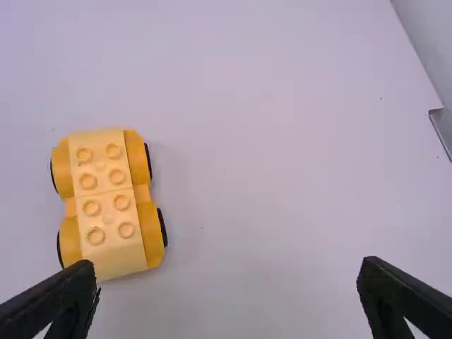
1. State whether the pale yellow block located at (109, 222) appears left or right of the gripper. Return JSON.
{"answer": "left"}
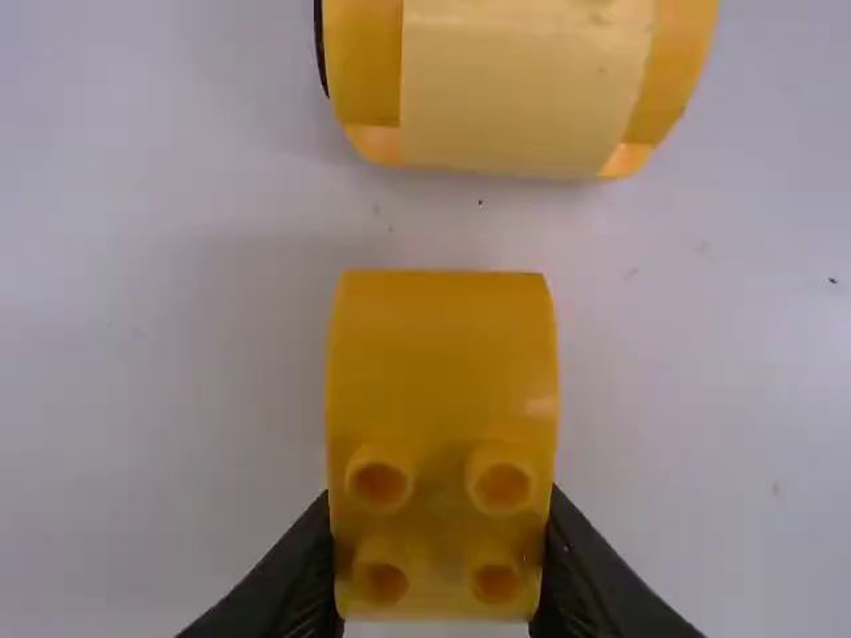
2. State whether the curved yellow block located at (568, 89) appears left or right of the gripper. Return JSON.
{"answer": "right"}
